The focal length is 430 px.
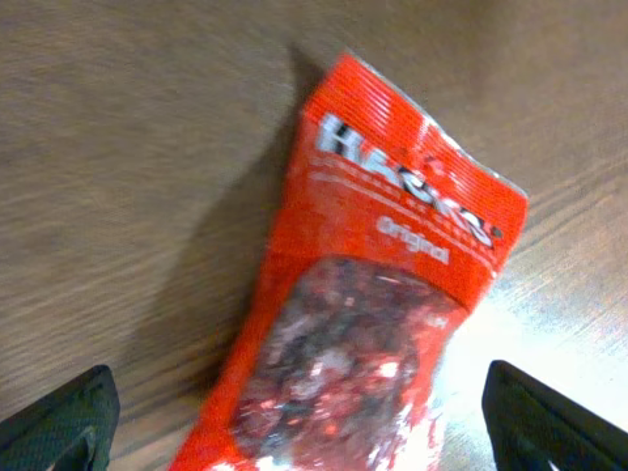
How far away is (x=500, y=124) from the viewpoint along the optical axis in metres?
0.22

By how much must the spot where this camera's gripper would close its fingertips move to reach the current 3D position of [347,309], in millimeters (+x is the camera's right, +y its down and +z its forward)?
(14, -10, 45)

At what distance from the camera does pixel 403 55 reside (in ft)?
0.62

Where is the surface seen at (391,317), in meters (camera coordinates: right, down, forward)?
(0.026, 0.027, 0.143)

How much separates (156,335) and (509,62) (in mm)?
215

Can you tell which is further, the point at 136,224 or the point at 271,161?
the point at 271,161

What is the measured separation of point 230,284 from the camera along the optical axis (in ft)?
0.52

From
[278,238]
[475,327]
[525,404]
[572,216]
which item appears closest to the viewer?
[525,404]

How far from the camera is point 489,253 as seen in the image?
0.551ft

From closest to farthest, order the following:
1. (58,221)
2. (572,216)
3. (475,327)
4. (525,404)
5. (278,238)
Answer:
(525,404), (58,221), (278,238), (475,327), (572,216)

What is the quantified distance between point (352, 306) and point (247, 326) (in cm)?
3.8

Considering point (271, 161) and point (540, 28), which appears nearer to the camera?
point (271, 161)

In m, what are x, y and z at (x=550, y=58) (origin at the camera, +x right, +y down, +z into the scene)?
(0.132, -0.099, 0.239)

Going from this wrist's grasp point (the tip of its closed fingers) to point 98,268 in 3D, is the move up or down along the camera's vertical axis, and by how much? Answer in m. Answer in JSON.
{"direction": "up", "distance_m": 0.023}

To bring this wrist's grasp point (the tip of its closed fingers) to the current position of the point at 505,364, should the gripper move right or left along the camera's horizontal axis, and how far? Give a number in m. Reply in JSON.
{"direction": "right", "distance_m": 0.044}

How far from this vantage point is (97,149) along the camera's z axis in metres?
0.13

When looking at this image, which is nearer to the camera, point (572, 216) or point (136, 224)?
point (136, 224)

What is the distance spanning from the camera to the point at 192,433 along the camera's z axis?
0.432 ft

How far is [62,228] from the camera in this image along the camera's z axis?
13.0 centimetres

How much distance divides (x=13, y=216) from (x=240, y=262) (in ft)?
0.24

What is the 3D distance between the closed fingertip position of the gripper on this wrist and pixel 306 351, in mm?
43

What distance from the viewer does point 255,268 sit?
0.535 ft

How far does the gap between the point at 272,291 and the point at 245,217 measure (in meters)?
0.03

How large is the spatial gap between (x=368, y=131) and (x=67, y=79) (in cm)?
10.3

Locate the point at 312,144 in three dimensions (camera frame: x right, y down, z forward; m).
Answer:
(-0.001, -0.034, 0.158)

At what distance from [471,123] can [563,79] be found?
0.264 ft

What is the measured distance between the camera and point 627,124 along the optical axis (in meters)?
0.28
